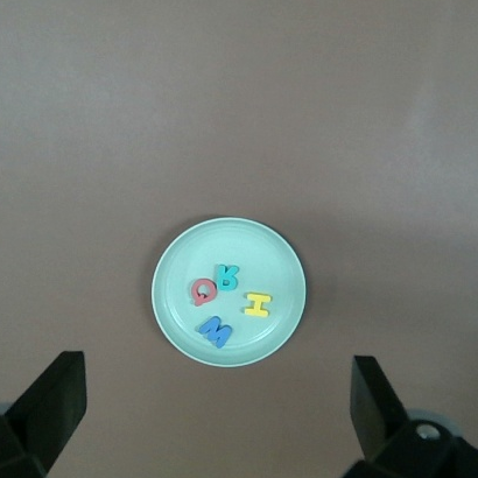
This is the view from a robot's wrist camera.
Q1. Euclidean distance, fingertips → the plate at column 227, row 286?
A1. My estimate: 441 mm.

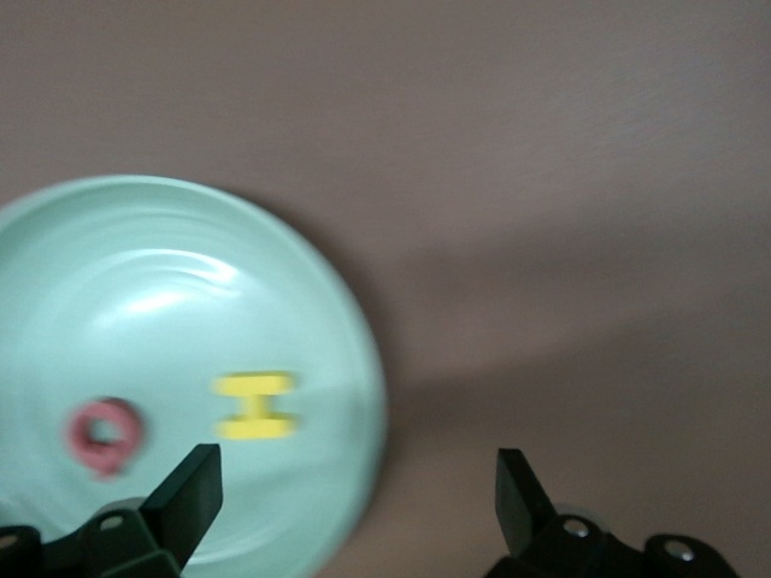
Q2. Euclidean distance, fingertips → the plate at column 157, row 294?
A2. My estimate: 128 mm.

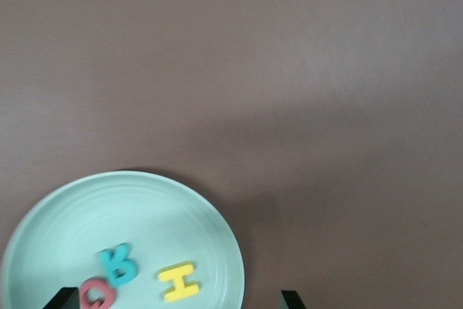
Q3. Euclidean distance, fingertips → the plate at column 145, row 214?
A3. My estimate: 144 mm.

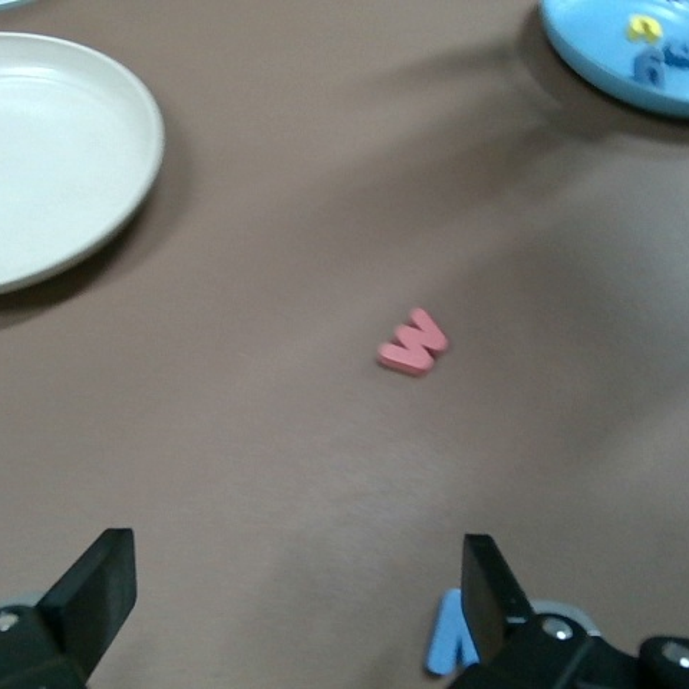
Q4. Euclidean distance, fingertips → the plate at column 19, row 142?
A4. My estimate: 301 mm.

